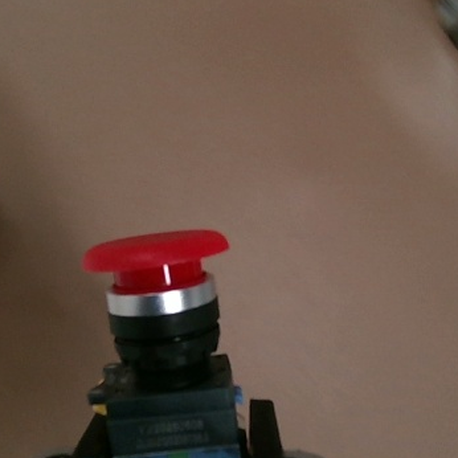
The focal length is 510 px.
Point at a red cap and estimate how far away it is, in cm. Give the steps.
Pixel: (148, 264)
Edges: (93, 271), (213, 255)
Apparent span = sqrt((213 - 93)**2 + (271 - 255)**2) = 121 px
Actual span ~ 3.4 cm
Depth = focal length * actual span / apparent span = 510 * 3.4 / 121 = 14.3 cm
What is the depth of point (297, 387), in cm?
44.3
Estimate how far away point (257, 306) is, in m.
0.443
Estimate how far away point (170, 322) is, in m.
0.134
